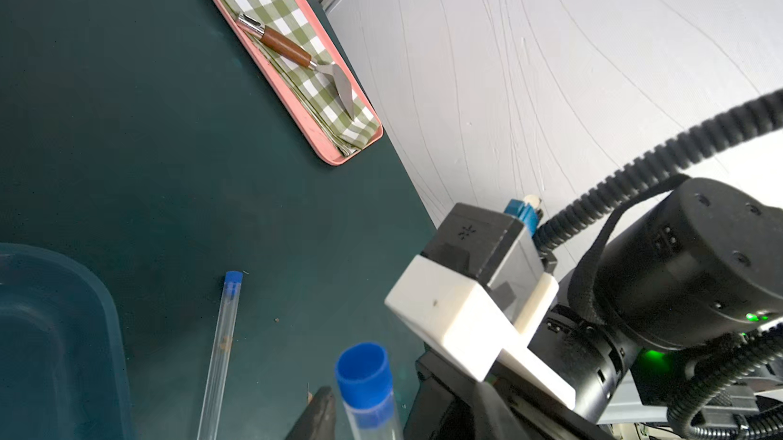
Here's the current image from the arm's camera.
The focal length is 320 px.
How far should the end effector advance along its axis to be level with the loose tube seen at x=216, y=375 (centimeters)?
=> About 13.4 cm along the axis.
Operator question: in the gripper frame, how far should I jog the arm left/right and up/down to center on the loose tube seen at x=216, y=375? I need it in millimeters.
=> Move the gripper 166 mm to the left and 151 mm down.
